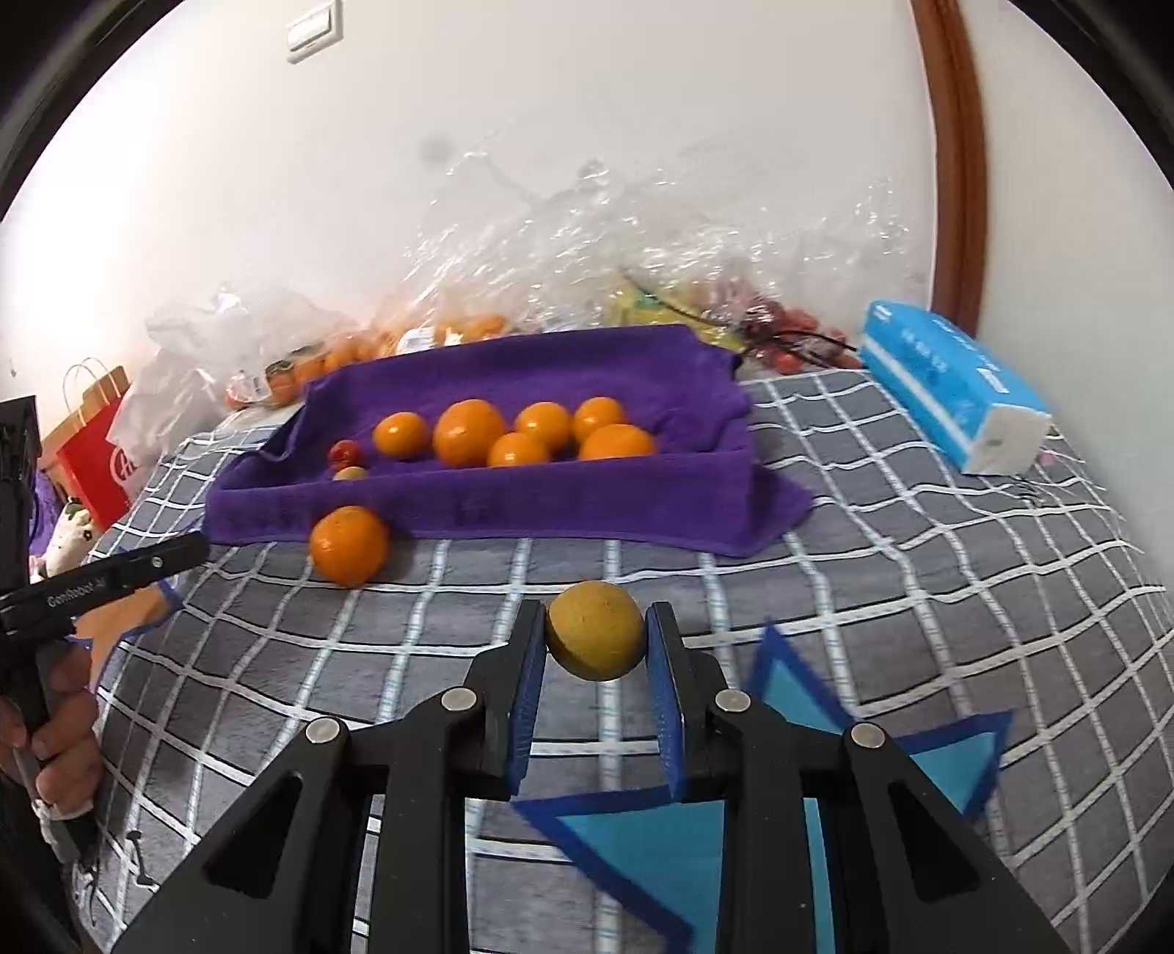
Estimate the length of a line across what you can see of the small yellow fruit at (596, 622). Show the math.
True span ~ 2.6 cm
Endpoints: (596, 580), (596, 681)
Apparent span = 681 - 580 = 101 px
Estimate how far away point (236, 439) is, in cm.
36.0
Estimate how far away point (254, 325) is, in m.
0.331
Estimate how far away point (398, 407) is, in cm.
36.0
